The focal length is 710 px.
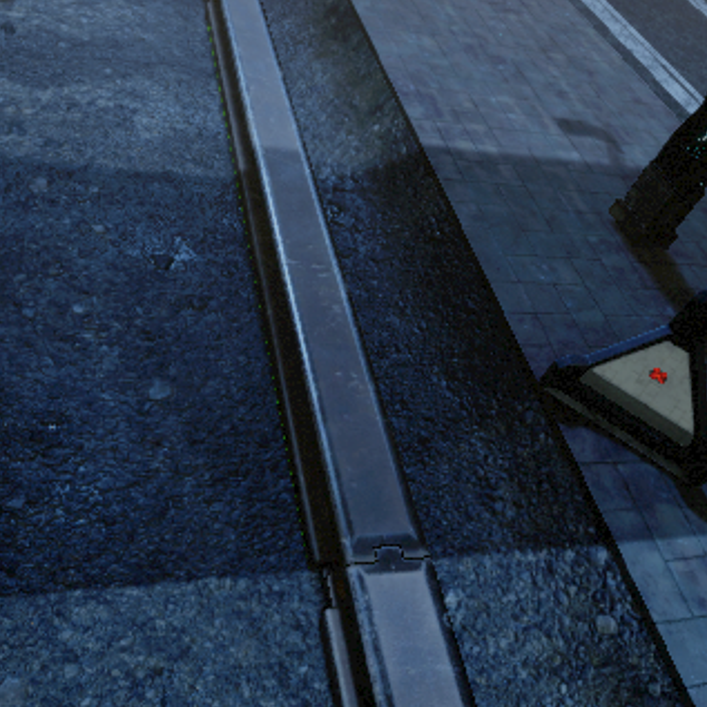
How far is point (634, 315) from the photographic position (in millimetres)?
7686

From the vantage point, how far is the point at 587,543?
234 inches

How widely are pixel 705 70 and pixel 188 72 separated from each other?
955 centimetres

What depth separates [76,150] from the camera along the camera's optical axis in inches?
330

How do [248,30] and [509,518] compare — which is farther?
[248,30]

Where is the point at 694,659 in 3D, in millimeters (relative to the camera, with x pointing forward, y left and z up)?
(5358, -2338, -2072)

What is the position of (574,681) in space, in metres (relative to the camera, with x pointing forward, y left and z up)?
(5.65, -1.60, -2.37)

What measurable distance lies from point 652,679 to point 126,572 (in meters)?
3.86

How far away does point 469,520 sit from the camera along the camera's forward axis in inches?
255

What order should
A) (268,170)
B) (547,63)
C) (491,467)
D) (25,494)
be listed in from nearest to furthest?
(25,494) → (491,467) → (268,170) → (547,63)

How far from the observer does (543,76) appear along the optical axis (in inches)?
432

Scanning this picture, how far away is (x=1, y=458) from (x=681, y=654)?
17.4ft

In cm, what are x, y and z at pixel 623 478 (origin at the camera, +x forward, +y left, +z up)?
(621, -221, -100)

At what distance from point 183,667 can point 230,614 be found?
0.50 meters

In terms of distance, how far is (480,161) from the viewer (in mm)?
8800

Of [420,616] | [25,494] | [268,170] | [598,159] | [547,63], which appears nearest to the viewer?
[420,616]

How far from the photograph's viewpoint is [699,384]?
6.25 meters

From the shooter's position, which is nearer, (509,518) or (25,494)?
(25,494)

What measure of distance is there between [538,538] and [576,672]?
3.23 feet

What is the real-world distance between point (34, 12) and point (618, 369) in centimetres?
959

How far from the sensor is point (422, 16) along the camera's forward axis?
11220mm

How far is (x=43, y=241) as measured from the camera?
7.33 metres

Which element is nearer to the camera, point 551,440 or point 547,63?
point 551,440
